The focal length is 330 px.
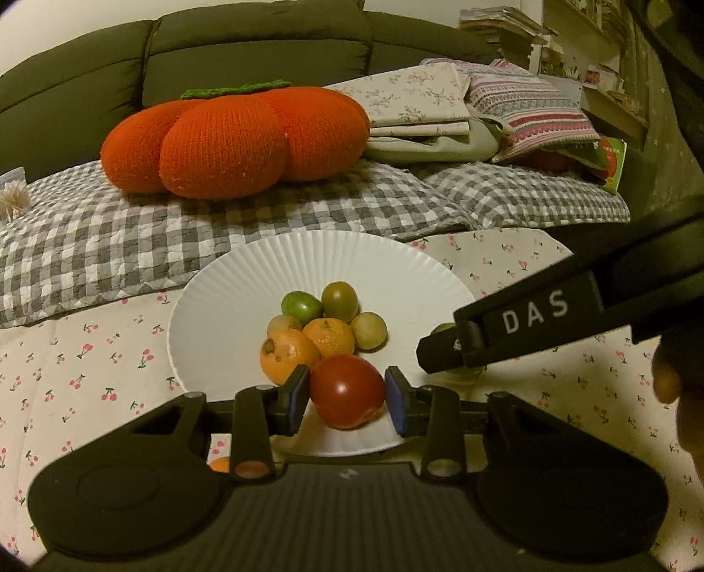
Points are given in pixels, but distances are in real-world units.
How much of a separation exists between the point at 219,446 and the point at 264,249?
6.72 inches

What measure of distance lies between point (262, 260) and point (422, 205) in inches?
8.27

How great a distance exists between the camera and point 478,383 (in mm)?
216

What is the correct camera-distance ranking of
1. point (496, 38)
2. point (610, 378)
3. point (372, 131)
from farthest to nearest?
1. point (496, 38)
2. point (372, 131)
3. point (610, 378)

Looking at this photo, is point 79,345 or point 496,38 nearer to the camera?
point 79,345

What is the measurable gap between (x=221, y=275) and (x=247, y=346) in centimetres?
6.7

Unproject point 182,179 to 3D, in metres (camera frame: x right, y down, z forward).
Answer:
(-0.152, -0.107, 0.262)

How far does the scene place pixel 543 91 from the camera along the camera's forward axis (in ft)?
1.73

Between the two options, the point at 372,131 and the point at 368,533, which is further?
the point at 372,131

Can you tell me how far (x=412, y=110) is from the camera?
501mm

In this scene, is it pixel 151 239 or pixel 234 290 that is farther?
pixel 151 239

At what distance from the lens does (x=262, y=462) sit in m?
0.06

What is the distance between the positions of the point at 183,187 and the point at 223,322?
14.4 cm

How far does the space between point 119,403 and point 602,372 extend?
38.7 cm

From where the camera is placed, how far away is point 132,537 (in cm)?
3.4

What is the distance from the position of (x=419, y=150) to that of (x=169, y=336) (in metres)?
0.48

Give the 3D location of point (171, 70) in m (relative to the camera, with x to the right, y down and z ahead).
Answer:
(-0.436, -0.559, 0.581)

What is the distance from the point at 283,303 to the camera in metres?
0.24

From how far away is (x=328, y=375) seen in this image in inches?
5.76

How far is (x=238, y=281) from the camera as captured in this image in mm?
252

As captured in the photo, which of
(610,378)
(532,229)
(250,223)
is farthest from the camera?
(532,229)

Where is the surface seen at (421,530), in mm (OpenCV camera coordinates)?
(12, 39, 44)

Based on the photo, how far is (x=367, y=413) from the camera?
0.472ft
